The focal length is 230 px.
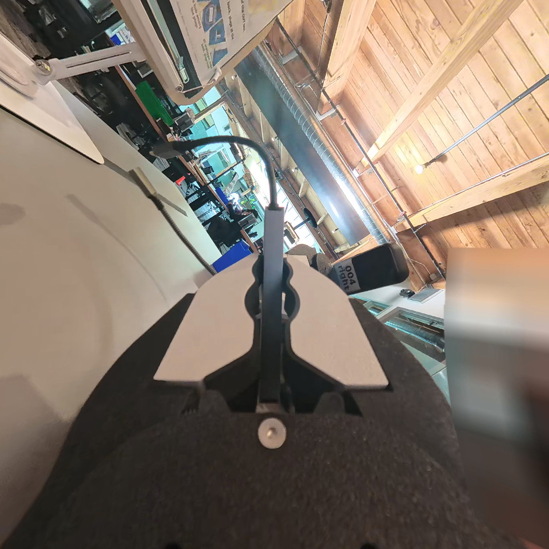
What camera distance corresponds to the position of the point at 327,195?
4.517 meters

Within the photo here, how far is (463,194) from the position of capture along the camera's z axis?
274.3cm

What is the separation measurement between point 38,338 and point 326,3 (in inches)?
180.95

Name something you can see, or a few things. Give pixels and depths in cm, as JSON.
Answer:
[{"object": "hub", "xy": [272, 297], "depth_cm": 11.9}, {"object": "wooden ceiling", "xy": [445, 103], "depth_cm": 254.9}, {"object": "grey table", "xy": [59, 267], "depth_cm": 16.3}]

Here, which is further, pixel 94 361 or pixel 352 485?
pixel 94 361

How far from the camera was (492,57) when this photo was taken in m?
1.989

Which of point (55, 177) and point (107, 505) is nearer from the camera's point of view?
point (107, 505)

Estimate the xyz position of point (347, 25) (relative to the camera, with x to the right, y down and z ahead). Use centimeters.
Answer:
(83.5, -285.7, 264.4)

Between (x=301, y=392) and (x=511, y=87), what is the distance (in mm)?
3253

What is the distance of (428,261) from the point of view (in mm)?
4190

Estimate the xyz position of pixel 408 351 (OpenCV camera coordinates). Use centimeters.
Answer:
(4.2, 2.4, 7.3)

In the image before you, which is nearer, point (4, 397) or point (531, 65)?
point (4, 397)

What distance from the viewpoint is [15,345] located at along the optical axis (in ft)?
0.370

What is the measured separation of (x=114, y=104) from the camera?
8.606 ft

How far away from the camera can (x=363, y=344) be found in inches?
2.94

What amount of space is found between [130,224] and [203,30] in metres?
0.272

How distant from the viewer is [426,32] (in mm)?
2311

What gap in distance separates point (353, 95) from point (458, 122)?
1.803 metres
